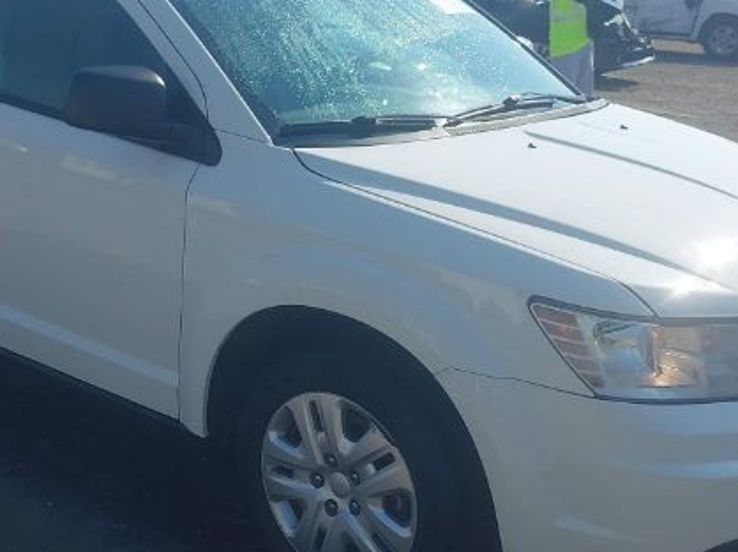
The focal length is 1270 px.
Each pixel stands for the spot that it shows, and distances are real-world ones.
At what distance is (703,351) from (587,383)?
0.30m

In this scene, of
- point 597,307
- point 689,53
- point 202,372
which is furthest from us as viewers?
point 689,53

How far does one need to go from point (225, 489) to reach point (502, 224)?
1699 millimetres

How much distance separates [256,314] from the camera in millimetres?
3602

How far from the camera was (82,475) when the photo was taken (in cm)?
451

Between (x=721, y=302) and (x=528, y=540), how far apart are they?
0.75m

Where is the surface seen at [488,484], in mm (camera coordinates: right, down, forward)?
(299, 526, 3242)

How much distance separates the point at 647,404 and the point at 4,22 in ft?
8.77

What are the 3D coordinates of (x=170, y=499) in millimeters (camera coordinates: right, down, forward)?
(-689, 778, 4376)

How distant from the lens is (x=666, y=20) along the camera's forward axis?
70.5ft

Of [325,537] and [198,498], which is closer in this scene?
[325,537]

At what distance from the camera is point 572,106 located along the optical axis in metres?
4.63

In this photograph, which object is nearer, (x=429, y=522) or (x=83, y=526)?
(x=429, y=522)

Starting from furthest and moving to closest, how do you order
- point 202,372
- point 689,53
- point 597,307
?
point 689,53 > point 202,372 > point 597,307

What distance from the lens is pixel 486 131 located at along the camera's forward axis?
4.09 meters

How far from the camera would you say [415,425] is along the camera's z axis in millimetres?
3317

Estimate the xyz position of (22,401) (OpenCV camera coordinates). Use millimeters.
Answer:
(-1413, 511, 5099)

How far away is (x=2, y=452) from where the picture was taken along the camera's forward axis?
15.2ft

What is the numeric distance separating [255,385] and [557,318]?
1.03 metres

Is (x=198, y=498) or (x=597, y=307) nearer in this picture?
(x=597, y=307)

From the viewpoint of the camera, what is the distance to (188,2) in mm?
4013

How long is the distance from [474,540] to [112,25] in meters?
2.01

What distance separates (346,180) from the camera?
3.52 metres
